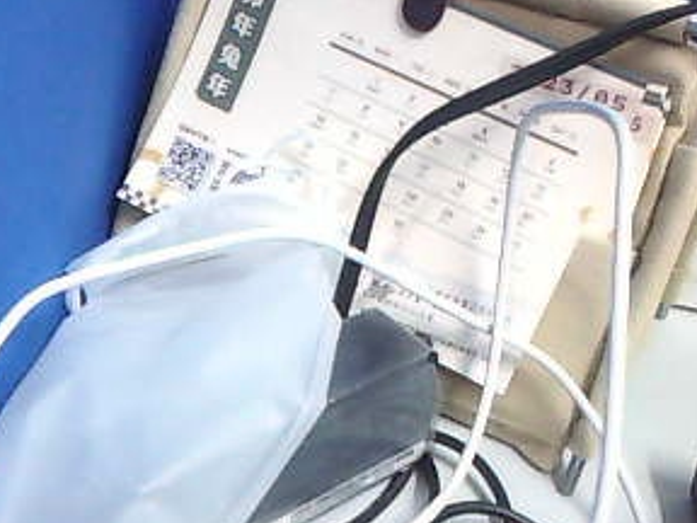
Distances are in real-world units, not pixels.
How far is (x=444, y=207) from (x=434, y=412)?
0.237ft

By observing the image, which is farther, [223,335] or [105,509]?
[223,335]

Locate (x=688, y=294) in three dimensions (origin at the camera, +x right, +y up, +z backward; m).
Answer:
(0.147, -0.014, -0.473)

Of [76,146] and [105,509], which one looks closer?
[105,509]

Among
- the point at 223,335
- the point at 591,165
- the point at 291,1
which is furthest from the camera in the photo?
the point at 291,1

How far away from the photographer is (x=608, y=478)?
12.12 inches

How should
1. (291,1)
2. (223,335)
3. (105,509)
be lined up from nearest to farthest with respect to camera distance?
(105,509)
(223,335)
(291,1)

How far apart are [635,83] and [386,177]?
8.6 cm

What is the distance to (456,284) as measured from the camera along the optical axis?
0.372 metres

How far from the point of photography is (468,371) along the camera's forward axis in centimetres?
36.9

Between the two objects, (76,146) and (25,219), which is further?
(76,146)

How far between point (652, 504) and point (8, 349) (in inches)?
8.50

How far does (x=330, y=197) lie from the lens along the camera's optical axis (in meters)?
0.387

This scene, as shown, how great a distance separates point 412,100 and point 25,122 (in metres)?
0.131

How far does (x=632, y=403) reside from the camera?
41.8 centimetres

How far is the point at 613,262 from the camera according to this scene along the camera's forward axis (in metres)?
0.338

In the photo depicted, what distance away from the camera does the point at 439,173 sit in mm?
374

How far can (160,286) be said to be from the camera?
365mm

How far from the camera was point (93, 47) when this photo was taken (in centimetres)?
36.6

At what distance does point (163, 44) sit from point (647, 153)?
0.206 m

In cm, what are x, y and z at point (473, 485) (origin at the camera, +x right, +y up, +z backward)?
(4.2, -7.5, -36.4)

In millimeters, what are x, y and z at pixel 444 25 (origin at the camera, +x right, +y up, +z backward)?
(33, 81, -376)

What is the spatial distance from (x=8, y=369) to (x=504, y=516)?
0.159m
